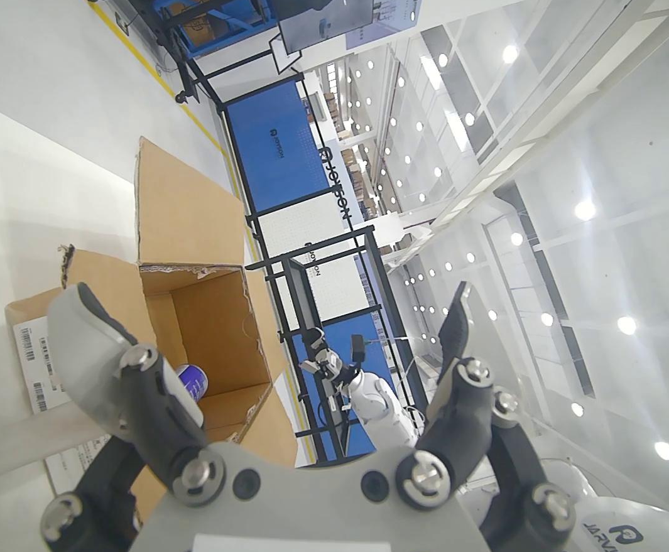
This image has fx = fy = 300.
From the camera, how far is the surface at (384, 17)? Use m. Roughly 3.15 metres.
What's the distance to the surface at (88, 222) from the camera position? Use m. 0.42 metres.
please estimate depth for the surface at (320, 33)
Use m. The surface at (320, 33) sits about 2.56 metres away.
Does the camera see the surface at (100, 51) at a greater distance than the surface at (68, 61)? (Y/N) Y
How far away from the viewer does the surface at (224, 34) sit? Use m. About 2.74 metres.
